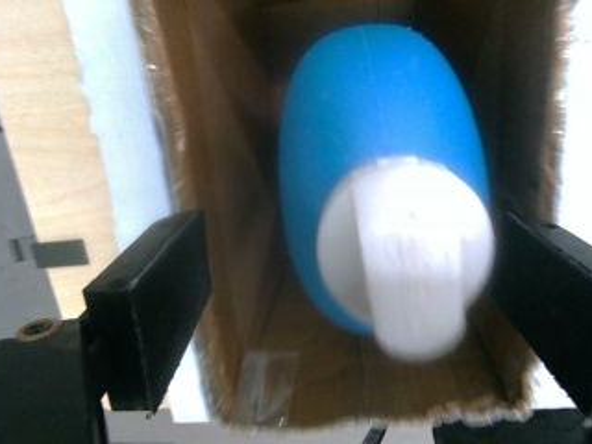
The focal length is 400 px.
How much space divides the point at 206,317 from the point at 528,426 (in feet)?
1.502

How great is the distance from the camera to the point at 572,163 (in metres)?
0.244

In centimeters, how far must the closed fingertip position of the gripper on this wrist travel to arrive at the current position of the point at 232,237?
4.8

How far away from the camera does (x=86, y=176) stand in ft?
1.011

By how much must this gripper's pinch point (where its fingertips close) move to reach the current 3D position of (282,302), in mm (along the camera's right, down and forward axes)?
(-21, 33, 88)

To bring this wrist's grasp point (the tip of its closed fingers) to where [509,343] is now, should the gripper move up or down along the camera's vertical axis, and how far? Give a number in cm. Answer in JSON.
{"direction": "down", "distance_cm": 2.9}

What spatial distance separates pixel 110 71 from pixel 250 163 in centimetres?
15.7

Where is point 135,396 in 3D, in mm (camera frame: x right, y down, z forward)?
(-28, 31, 71)

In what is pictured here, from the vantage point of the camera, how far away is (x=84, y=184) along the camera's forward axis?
31.0cm

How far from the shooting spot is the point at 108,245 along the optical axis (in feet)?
1.059

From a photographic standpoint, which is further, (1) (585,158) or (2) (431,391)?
(1) (585,158)

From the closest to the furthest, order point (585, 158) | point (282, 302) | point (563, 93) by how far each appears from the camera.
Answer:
point (563, 93) → point (282, 302) → point (585, 158)

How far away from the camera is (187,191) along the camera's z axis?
10.1cm

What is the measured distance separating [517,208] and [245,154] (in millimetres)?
111

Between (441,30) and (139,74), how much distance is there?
7.63 inches

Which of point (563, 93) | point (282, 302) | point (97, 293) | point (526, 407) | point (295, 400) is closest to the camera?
point (97, 293)

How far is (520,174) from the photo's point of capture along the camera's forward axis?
102 millimetres

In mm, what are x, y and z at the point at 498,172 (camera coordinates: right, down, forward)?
(62, -15, 120)

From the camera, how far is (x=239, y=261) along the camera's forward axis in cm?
15.2

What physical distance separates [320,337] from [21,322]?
1263mm

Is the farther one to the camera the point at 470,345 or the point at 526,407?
the point at 470,345

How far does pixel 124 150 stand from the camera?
0.285m

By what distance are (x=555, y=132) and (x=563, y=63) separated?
15 millimetres

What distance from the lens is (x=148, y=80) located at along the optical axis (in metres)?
0.101

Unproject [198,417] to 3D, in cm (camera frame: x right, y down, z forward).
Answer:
(-8.1, 16.3, 33.8)

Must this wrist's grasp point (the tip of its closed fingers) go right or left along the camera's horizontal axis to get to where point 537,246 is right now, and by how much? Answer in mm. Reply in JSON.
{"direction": "right", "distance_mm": 35}

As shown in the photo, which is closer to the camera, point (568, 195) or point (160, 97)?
point (160, 97)
